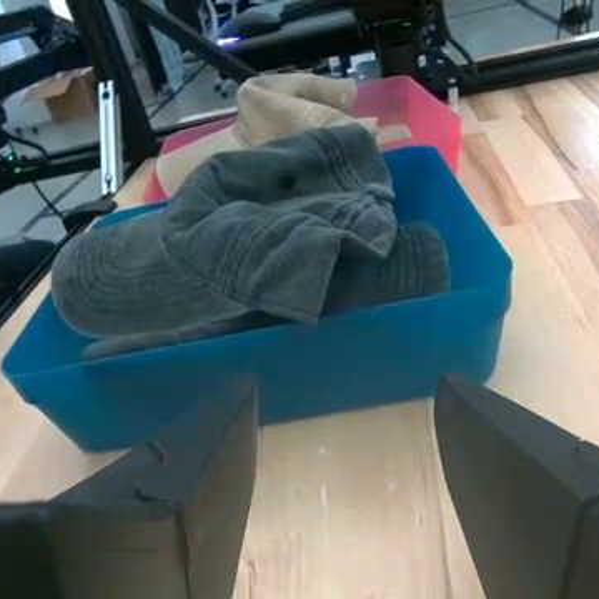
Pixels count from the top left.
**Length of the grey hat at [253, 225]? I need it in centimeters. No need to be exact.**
Lengthwise, the grey hat at [253, 225] comes in at around 20 centimeters.

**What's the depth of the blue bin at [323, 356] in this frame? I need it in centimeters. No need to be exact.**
The blue bin at [323, 356] sits 25 centimeters from the camera.

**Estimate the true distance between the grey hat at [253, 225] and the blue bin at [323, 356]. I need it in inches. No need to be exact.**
Between the grey hat at [253, 225] and the blue bin at [323, 356], the distance is 3 inches.

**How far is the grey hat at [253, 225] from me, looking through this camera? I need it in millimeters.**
The distance between the lens and the grey hat at [253, 225] is 254 millimeters.

